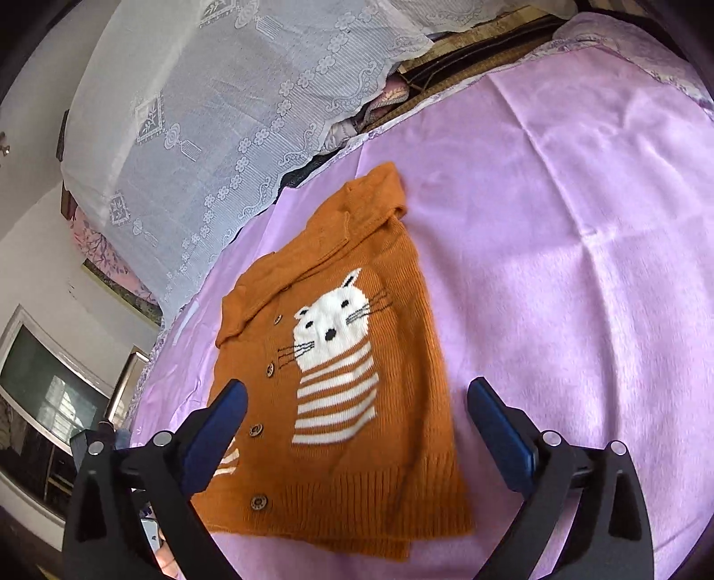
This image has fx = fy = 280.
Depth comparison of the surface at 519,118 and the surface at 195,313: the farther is the surface at 195,313.
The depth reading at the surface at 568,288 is 4.1 in.
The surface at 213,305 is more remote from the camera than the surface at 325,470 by 15.8 in.
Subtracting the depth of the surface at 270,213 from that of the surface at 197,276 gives 11.5 in.
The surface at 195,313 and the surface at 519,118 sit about 31.7 in from each other.
